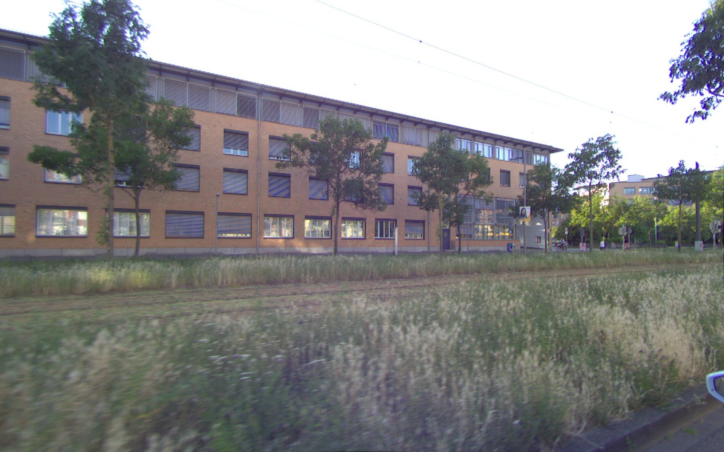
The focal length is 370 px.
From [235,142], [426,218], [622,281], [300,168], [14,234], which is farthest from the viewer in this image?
[426,218]

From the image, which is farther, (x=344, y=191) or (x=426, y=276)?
(x=344, y=191)

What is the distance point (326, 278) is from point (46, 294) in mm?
7049

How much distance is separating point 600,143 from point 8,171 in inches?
1494

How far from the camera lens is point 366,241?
37.2 meters

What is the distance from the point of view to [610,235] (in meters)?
73.2

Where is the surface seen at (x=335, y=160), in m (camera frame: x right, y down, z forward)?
(-2.37, -5.26, 29.80)

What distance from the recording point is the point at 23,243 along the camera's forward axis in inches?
952

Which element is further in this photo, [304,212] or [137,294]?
[304,212]

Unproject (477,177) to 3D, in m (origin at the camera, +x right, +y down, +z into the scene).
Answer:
(9.81, -4.23, 32.14)

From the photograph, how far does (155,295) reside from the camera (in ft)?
28.8

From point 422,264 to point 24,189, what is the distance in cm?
2658

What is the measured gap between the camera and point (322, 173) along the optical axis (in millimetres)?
24965

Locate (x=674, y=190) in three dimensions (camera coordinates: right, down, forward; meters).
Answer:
(25.43, -3.03, 30.54)

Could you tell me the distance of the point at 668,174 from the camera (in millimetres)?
31755

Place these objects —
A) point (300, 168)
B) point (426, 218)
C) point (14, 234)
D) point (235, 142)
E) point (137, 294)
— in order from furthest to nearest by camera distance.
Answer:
point (426, 218)
point (300, 168)
point (235, 142)
point (14, 234)
point (137, 294)

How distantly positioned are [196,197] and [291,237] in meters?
8.37

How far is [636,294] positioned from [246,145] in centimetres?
3010

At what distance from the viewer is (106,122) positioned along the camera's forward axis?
1119cm

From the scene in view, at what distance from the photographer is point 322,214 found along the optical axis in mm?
35054

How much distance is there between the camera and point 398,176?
39.5 meters

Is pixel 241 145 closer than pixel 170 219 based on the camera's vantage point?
No

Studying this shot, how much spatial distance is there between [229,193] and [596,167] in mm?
26996
